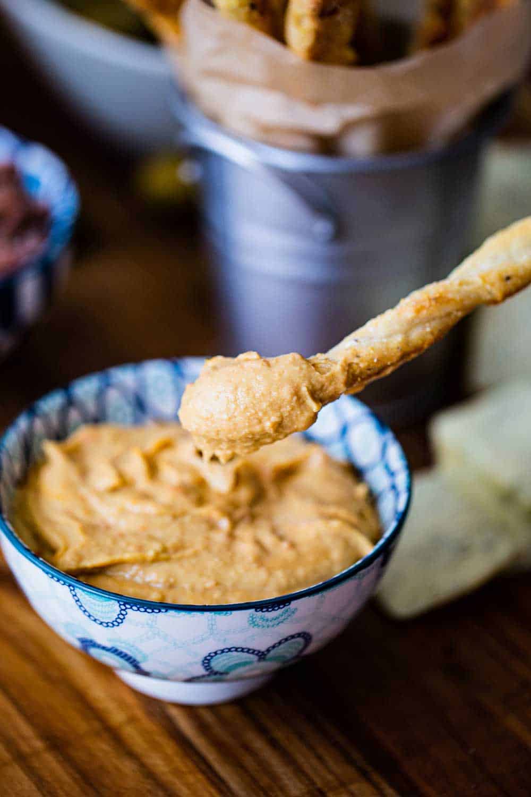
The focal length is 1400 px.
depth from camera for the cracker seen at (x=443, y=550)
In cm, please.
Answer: Roughly 48.2 centimetres.
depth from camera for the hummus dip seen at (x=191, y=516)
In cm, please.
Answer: Roughly 40.6 centimetres.
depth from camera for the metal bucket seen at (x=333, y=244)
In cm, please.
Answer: Roughly 51.4 centimetres.
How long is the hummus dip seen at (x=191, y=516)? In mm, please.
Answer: Around 106 millimetres, longest side.
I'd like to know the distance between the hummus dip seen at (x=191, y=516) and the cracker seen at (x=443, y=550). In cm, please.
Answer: Around 11.3 centimetres, point to point.
